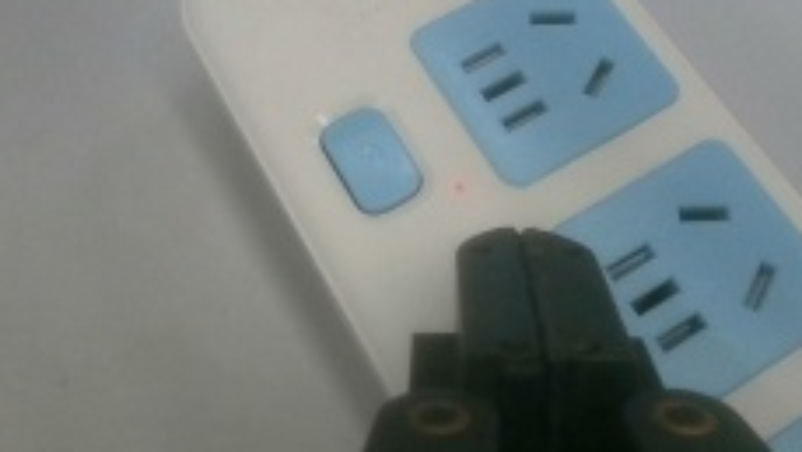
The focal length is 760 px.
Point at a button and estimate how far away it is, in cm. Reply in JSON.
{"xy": [365, 148], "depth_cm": 12.1}
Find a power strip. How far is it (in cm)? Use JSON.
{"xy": [460, 89], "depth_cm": 12.5}
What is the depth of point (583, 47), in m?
0.13
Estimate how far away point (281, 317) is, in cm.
14.2
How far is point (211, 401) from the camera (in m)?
0.14
